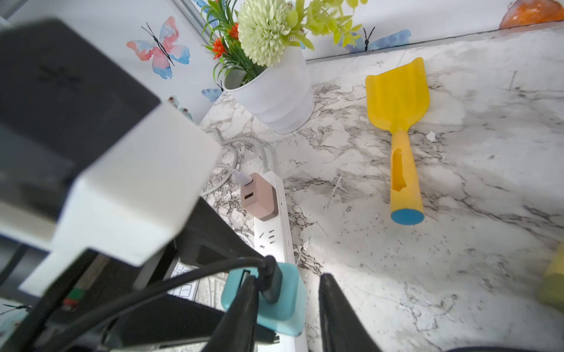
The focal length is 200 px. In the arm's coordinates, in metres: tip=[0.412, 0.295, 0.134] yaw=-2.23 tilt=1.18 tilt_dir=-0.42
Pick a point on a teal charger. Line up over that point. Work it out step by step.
Teal charger: pixel (283, 302)
Where the gripper would land: (284, 287)
Offset right in the image ≈ -0.004 m
Offset up in the image ≈ -0.004 m
Image right, in the arm's axes = (cos(yaw), sin(yaw)) = (cos(-2.23), sin(-2.23)) = (-0.612, -0.790)
Image up, in the arm's axes = (-sin(yaw), cos(yaw)) = (0.790, -0.612)
Move = offset right · image right + offset up · image up = -0.004 · (-0.612, -0.790) + (-0.004) · (0.790, -0.612) = (-0.001, 0.006) m
Target = tip + move = (0.412, 0.295) + (-0.001, 0.006) = (0.411, 0.301) m
Length of the move = √((-0.001)² + 0.006²) = 0.006 m
Lined up before the move (within 0.02 m)? 0.006 < 0.02, so yes
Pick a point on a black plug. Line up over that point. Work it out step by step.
Black plug: pixel (271, 281)
Where the gripper would land: (284, 287)
Offset right in the image ≈ -0.004 m
Offset up in the image ≈ 0.002 m
Image right, in the arm's axes = (cos(yaw), sin(yaw)) = (cos(-2.23), sin(-2.23)) = (-0.612, -0.790)
Image up, in the arm's axes = (-sin(yaw), cos(yaw)) = (0.790, -0.612)
Move = offset right · image right + offset up · image up = -0.004 · (-0.612, -0.790) + 0.002 · (0.790, -0.612) = (0.004, 0.002) m
Target = tip + move = (0.412, 0.295) + (0.004, 0.002) = (0.416, 0.297) m
Length of the move = √(0.004² + 0.002²) = 0.004 m
Lined up before the move (within 0.02 m)? 0.004 < 0.02, so yes
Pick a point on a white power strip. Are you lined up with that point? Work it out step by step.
White power strip: pixel (271, 231)
Where the gripper would land: (284, 287)
Offset right in the image ≈ -0.075 m
Offset up in the image ≈ 0.077 m
Image right, in the arm's axes = (cos(yaw), sin(yaw)) = (cos(-2.23), sin(-2.23)) = (-0.612, -0.790)
Image up, in the arm's axes = (-sin(yaw), cos(yaw)) = (0.790, -0.612)
Move = offset right · image right + offset up · image up = -0.075 · (-0.612, -0.790) + 0.077 · (0.790, -0.612) = (0.107, 0.012) m
Target = tip + move = (0.412, 0.295) + (0.107, 0.012) = (0.519, 0.307) m
Length of the move = √(0.107² + 0.012²) = 0.108 m
Lined up (within 0.02 m)? 0.108 ≥ 0.02, so no
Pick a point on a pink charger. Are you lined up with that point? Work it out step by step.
Pink charger: pixel (258, 195)
Where the gripper would land: (284, 287)
Offset right in the image ≈ -0.067 m
Offset up in the image ≈ 0.100 m
Image right, in the arm's axes = (cos(yaw), sin(yaw)) = (cos(-2.23), sin(-2.23)) = (-0.612, -0.790)
Image up, in the arm's axes = (-sin(yaw), cos(yaw)) = (0.790, -0.612)
Move = offset right · image right + offset up · image up = -0.067 · (-0.612, -0.790) + 0.100 · (0.790, -0.612) = (0.120, -0.008) m
Target = tip + move = (0.412, 0.295) + (0.120, -0.008) = (0.532, 0.287) m
Length of the move = √(0.120² + (-0.008)²) = 0.120 m
Lined up (within 0.02 m)? 0.120 ≥ 0.02, so no
